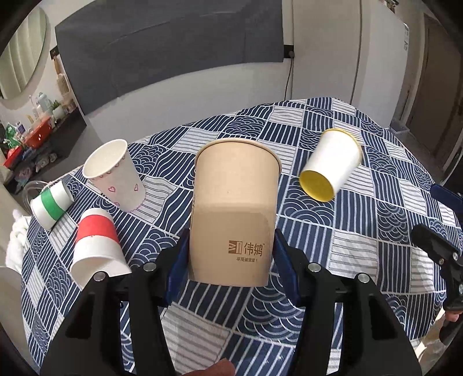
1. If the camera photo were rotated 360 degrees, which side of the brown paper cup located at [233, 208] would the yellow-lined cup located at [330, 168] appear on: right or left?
right
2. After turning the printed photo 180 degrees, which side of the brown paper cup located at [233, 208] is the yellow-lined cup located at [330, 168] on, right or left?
left
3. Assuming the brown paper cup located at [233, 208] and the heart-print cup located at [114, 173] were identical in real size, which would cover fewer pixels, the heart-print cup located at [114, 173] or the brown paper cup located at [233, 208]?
the heart-print cup
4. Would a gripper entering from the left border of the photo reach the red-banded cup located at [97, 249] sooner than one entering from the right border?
yes
